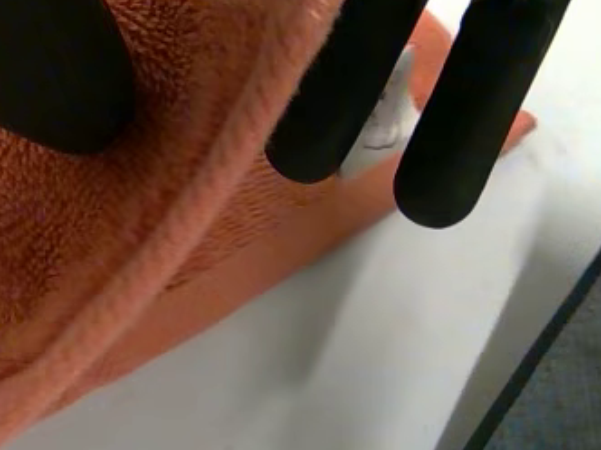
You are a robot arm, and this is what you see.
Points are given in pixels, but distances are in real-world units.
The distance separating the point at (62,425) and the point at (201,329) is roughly 0.041 metres.
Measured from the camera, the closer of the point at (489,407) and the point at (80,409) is the point at (80,409).
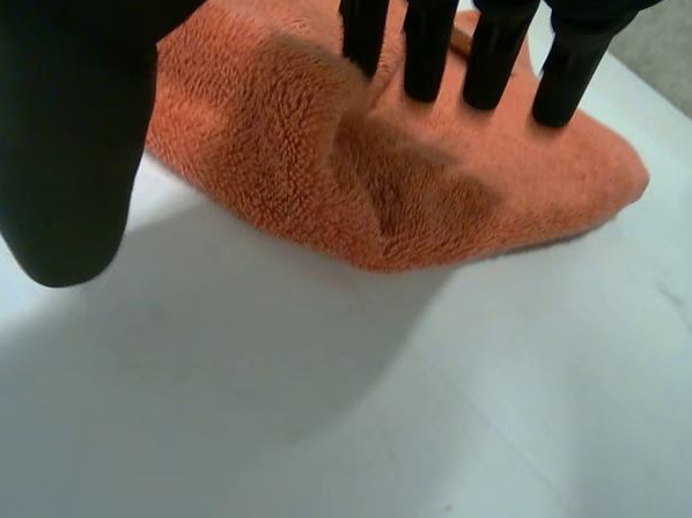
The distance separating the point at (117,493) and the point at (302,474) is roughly 0.043 metres.
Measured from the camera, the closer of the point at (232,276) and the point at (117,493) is the point at (117,493).
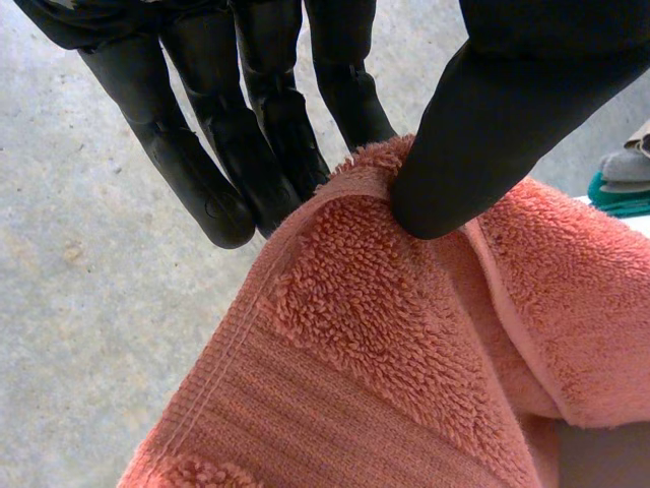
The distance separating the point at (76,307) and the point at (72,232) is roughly 0.111 metres.
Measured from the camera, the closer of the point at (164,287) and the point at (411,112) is the point at (164,287).
